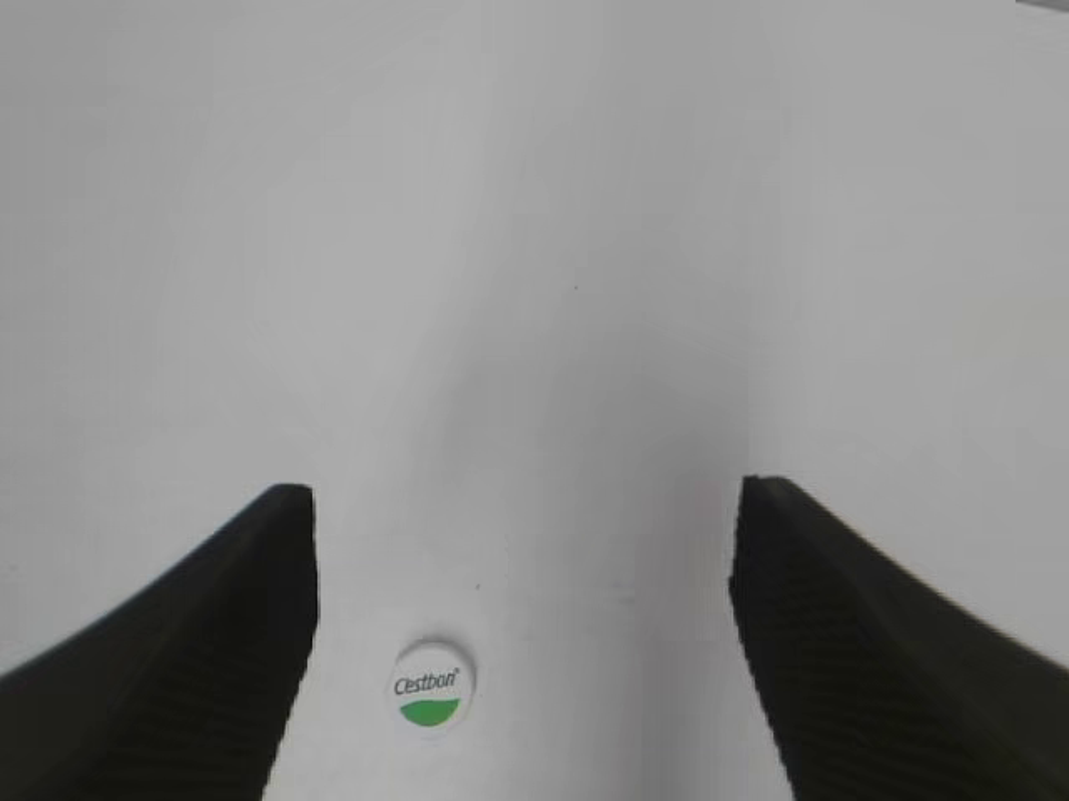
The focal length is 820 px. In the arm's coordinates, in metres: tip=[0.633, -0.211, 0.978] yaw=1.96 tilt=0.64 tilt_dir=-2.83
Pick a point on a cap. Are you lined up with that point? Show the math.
Cap: pixel (431, 681)
Going straight down, the gripper lands at: (488, 546)
Gap right in the image ≈ -0.021 m
Gap up in the image ≈ -0.048 m
Image right, in the arm's axes = (cos(yaw), sin(yaw)) = (cos(1.96), sin(1.96)) = (-0.379, 0.925)
Image up, in the arm's axes = (-sin(yaw), cos(yaw)) = (-0.925, -0.379)
Move = gap right × image right + gap up × image up = -0.021 × (-0.379, 0.925) + (-0.048) × (-0.925, -0.379) = (0.052, -0.001) m
Target = tip + move = (0.633, -0.211) + (0.052, -0.001) = (0.685, -0.212) m
Length of the move = √(0.052² + (-0.001)²) = 0.052 m
Lined up (within 0.02 m)? 0.052 ≥ 0.02, so no
